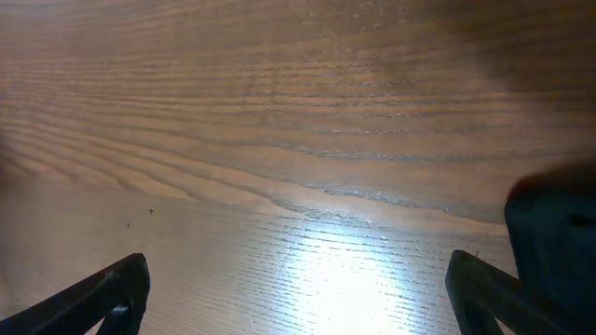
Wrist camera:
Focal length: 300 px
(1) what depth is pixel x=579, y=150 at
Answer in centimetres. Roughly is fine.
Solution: Approximately 16 cm
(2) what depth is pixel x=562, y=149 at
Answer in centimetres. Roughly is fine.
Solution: Approximately 16 cm
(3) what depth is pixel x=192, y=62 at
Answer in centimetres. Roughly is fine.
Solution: Approximately 25 cm
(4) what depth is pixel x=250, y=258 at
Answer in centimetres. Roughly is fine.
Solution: Approximately 25 cm
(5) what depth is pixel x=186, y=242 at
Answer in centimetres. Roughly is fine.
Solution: Approximately 28 cm
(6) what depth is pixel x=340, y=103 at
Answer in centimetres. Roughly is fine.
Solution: Approximately 21 cm
